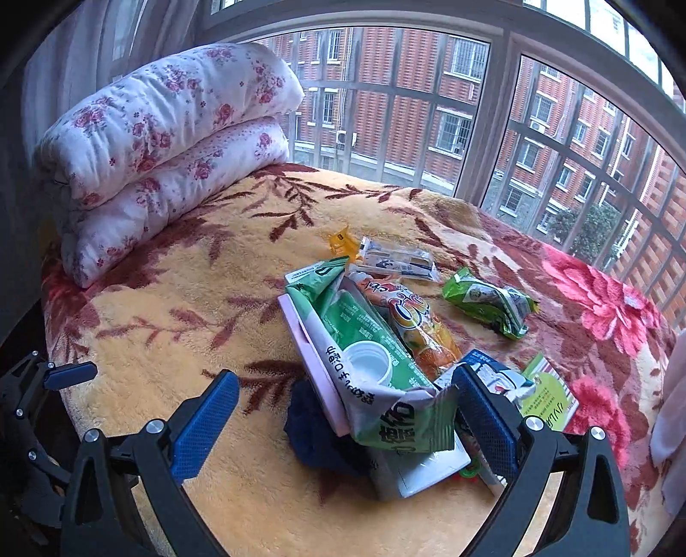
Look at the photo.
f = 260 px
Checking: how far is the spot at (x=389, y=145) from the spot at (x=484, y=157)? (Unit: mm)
Around 290 mm.
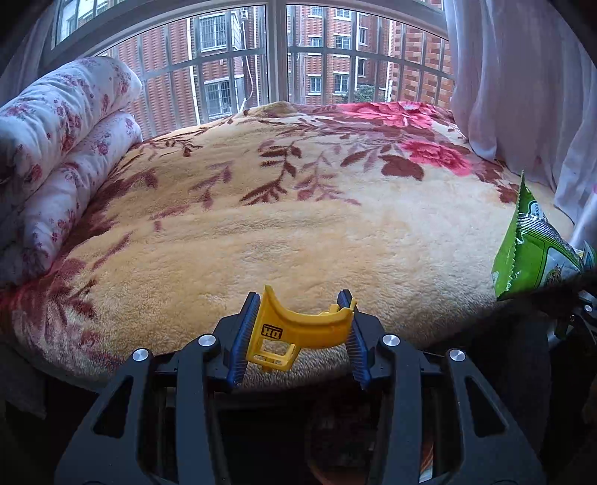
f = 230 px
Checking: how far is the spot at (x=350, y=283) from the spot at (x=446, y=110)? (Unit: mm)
Around 954 mm.
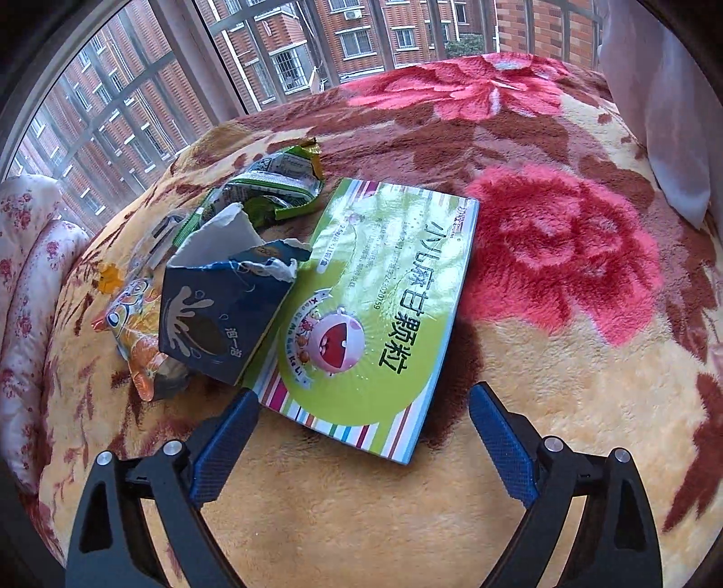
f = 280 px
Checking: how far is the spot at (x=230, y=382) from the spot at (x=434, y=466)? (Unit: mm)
Around 112 mm.
